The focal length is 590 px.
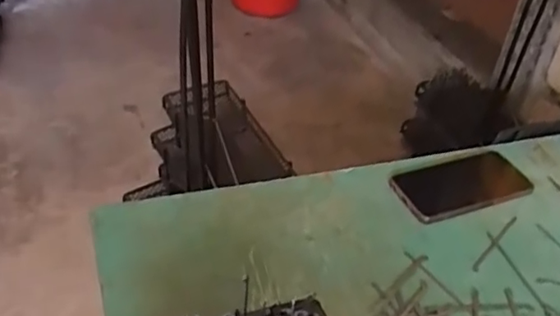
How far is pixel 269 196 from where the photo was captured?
0.65 metres

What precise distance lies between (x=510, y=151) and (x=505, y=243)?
0.18 meters

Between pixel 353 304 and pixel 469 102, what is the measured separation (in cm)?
125.5

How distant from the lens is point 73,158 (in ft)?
5.34

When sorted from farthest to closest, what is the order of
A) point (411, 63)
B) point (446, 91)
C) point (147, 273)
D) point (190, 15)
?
1. point (411, 63)
2. point (446, 91)
3. point (190, 15)
4. point (147, 273)

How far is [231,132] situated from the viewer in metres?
1.37

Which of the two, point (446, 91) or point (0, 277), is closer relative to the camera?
point (0, 277)

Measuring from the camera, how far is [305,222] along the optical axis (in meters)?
0.63

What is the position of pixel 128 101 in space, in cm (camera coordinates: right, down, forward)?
(-47.8, -17.7, 187.4)

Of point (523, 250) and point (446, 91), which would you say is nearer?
point (523, 250)

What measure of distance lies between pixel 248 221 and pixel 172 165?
27.89 inches

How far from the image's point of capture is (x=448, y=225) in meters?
0.65

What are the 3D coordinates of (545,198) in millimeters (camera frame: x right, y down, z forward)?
(316, 48, 706)

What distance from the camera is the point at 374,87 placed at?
1.92 meters

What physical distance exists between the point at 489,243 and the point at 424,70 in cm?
132.5

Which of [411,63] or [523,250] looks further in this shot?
[411,63]

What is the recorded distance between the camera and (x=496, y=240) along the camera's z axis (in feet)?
2.12

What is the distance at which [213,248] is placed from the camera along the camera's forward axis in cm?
58.4

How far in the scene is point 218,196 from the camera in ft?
2.13

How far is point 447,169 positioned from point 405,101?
1.20m

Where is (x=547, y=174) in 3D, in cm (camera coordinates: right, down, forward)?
(34.0, 2.1, 75.6)

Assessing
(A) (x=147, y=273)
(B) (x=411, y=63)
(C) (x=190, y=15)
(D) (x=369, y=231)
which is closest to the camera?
(A) (x=147, y=273)

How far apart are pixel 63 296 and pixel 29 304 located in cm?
6.8
